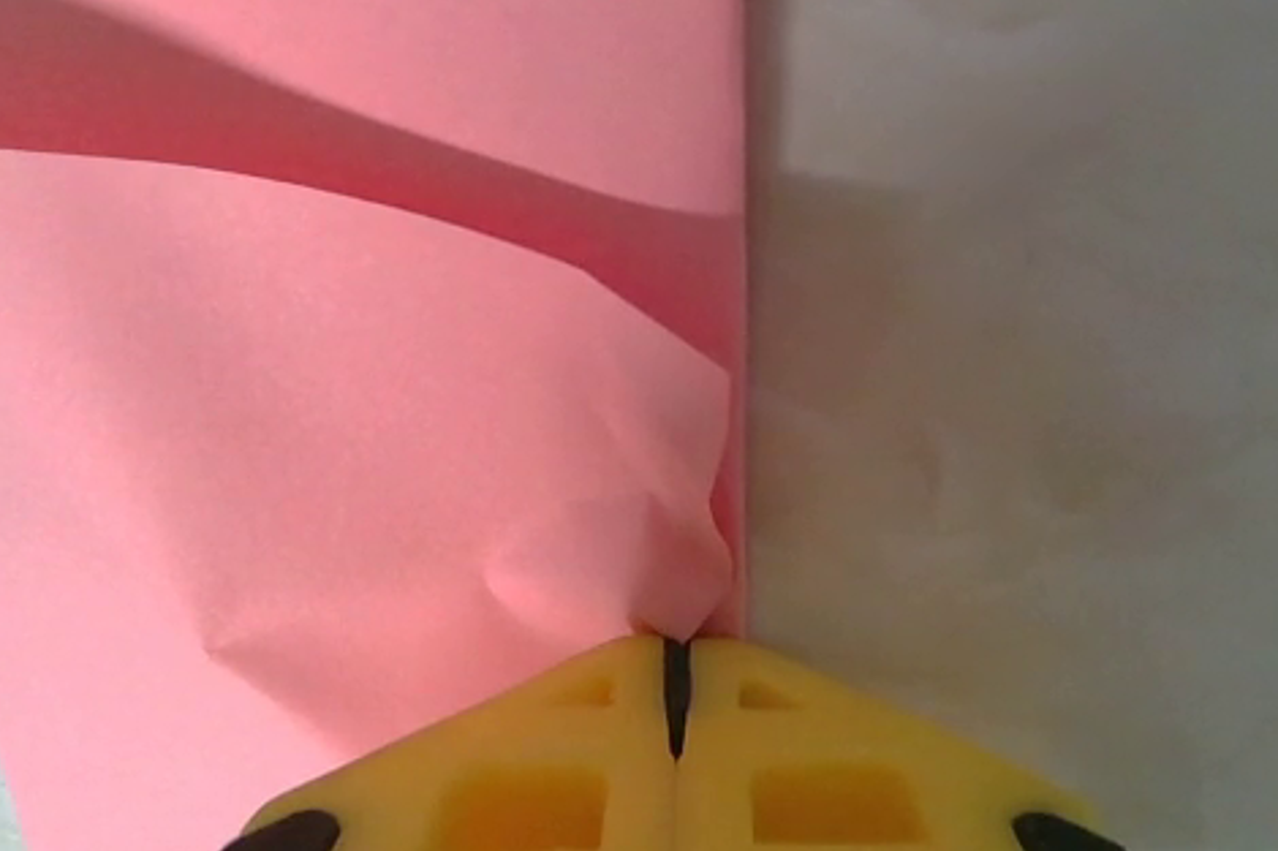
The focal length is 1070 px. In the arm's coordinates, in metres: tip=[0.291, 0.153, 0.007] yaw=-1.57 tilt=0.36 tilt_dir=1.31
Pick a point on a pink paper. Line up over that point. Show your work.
Pink paper: at (273, 1)
Spot straight below the gripper: (684, 690)
Gap right in the picture ≈ -0.033 m
Gap up in the picture ≈ 0.058 m
Picture right, in the arm's axes = (cos(yaw), sin(yaw)) = (cos(-1.57), sin(-1.57)) = (0.001, -1.000)
Picture up, in the arm's axes = (-sin(yaw), cos(yaw)) = (1.000, 0.001)
Move = gap right * picture right + gap up * picture up = -0.033 * (0.001, -1.000) + 0.058 * (1.000, 0.001) = (0.058, 0.033) m
Target = tip + move = (0.291, 0.153) + (0.058, 0.033) = (0.349, 0.186) m
Length of the move = sqrt(0.058^2 + 0.033^2) = 0.067 m
Lined up already (within 0.02 m)? 0.067 >= 0.02, so no
